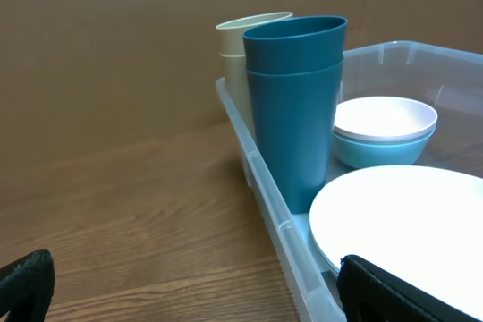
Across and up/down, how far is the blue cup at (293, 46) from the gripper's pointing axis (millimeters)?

right by 77 mm / up by 54 mm

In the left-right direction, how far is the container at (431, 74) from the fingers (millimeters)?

right by 297 mm

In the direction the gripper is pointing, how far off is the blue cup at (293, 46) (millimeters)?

180 mm

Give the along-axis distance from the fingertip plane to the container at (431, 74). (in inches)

12.2 in

